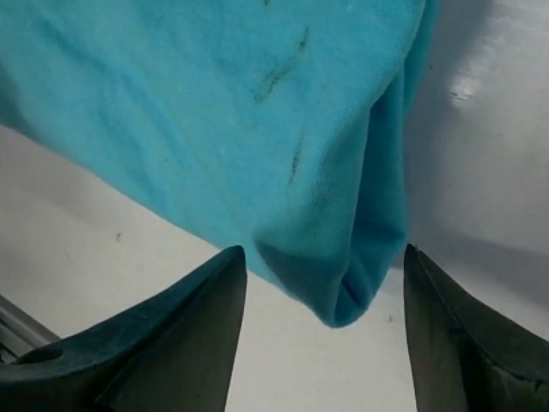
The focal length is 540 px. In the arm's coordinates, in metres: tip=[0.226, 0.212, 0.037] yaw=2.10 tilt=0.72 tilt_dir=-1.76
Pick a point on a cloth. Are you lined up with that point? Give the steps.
Cloth: at (212, 37)
Going straight down, the gripper lands at: (322, 259)
Error right in the picture ≈ -0.039 m
Error up in the picture ≈ 0.056 m
Picture right, in the arm's axes = (cos(yaw), sin(yaw)) = (cos(2.10), sin(2.10)) = (-0.505, 0.863)
Picture up, in the arm's axes = (-sin(yaw), cos(yaw)) = (-0.863, -0.505)
Move = error right · picture right + error up · picture up = -0.039 · (-0.505, 0.863) + 0.056 · (-0.863, -0.505) = (-0.029, -0.062) m
Target = tip + move = (0.226, 0.212) + (-0.029, -0.062) = (0.197, 0.150) m
Distance to move = √((-0.029)² + (-0.062)²) = 0.068 m
Lined up (within 0.02 m)? 0.068 ≥ 0.02, so no
